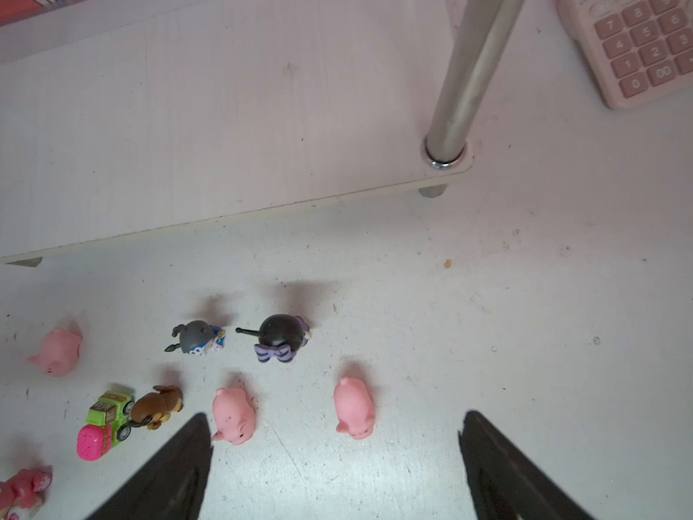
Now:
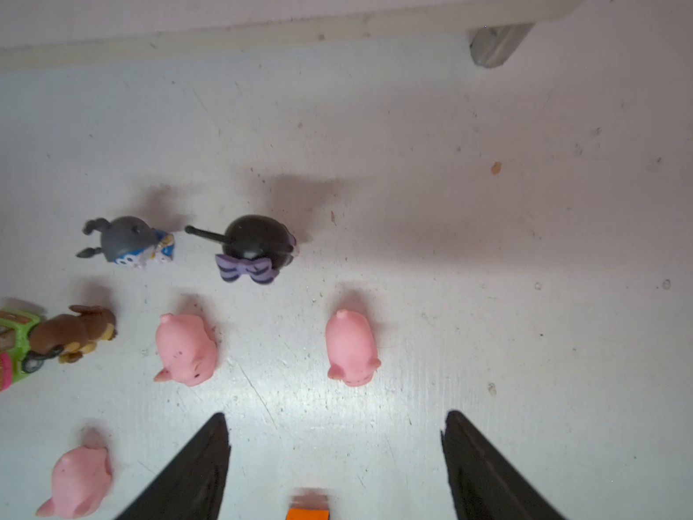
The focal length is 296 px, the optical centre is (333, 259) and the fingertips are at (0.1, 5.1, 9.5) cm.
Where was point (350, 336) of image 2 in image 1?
[350, 397]
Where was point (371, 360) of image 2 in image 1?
[368, 416]
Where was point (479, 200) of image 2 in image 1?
[439, 288]
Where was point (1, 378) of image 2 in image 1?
[105, 444]
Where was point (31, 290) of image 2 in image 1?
[125, 376]
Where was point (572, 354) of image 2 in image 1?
[532, 403]
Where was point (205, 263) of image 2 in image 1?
[246, 348]
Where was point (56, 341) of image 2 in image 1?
[147, 413]
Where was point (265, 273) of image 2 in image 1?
[287, 355]
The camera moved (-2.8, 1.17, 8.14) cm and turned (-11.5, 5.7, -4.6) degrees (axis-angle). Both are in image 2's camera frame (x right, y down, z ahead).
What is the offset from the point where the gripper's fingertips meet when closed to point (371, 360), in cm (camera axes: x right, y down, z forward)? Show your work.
Match in image 1: (368, 416)
Lens distortion: small
Without the rotation = (368, 416) rotated by (11.5, -5.7, 4.6) degrees = (327, 347)
Shift in x = 327 - 371 = -44 px
Pixels from centre = 327 - 333 = -6 px
Depth = (focal length * move right - pixels from centre * move ahead) / shift = (296 * (-2.8) - (-6) * 8.14) / (-44) = (-828.8 - (-48.84)) / (-44) = -779.96 / (-44) = 17.7 cm
Right of the camera ~ 2.3 cm
Down from the camera ~ 5.6 cm
Offset = (right, down, depth) - fingertips = (2.3, 5.6, 17.7) - (0.1, 5.1, 9.5) = (2.2, 0.5, 8.2) cm
Would closing now pinch that exact spot? no
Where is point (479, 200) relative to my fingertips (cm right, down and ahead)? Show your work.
Match in image 1: (439, 288)
Lens distortion: small
Without the rotation = (439, 288) rotated by (11.5, -5.7, 4.6) degrees = (406, 235)
Shift in x = 406 - 479 = -73 px
Pixels from centre = 406 - 333 = 73 px
Depth = (focal length * move right - pixels from centre * move ahead) / shift = (296 * (-2.8) - 73 * 8.14) / (-73) = (-828.8 - 594.22) / (-73) = -1423.02 / (-73) = 19.5 cm
Right of the camera ~ 9.6 cm
Down from the camera ~ -3.6 cm
Offset = (right, down, depth) - fingertips = (9.6, -3.6, 19.5) - (0.1, 5.1, 9.5) = (9.5, -8.7, 10.0) cm
Would closing now pinch that exact spot? no
